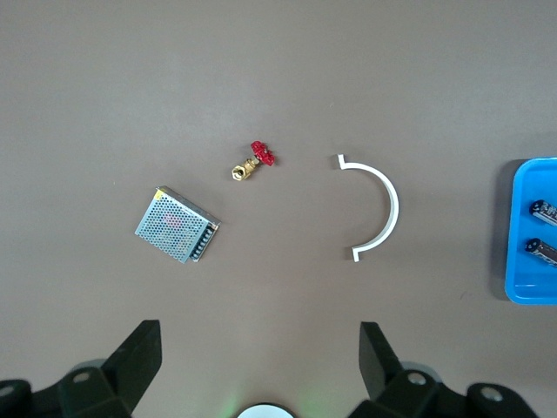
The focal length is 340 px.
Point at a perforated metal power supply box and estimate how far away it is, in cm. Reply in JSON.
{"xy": [175, 225], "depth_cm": 62.5}
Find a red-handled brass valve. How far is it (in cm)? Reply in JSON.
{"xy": [264, 156], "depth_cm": 58.3}
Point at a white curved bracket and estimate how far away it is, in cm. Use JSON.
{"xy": [345, 165], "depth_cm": 59.7}
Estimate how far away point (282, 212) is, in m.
0.640
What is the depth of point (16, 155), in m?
0.653
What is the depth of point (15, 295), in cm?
71.2
